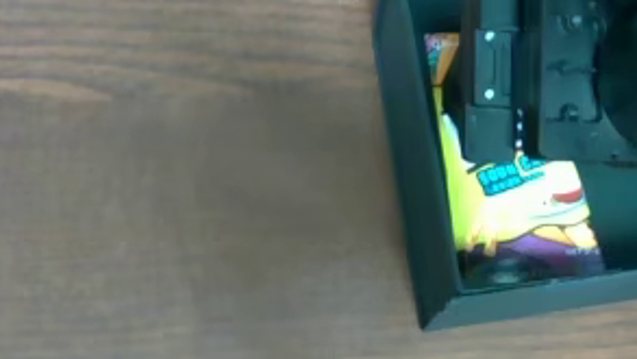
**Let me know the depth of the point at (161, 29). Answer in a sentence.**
The point at (161, 29) has a depth from the camera of 42.7 cm.

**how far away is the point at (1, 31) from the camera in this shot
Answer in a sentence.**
The distance from the camera to the point at (1, 31) is 42.5 cm.

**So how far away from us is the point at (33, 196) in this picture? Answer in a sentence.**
The estimated depth of the point at (33, 196) from the camera is 38.9 cm.

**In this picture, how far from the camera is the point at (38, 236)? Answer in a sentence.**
In camera coordinates, the point at (38, 236) has a depth of 38.1 cm.

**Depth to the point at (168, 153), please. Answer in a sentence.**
The distance from the camera to the point at (168, 153) is 39.9 cm.

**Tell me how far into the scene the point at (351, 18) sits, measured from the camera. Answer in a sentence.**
The point at (351, 18) appears at a camera distance of 43.3 cm.

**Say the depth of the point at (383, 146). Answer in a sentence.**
The depth of the point at (383, 146) is 40.2 cm.

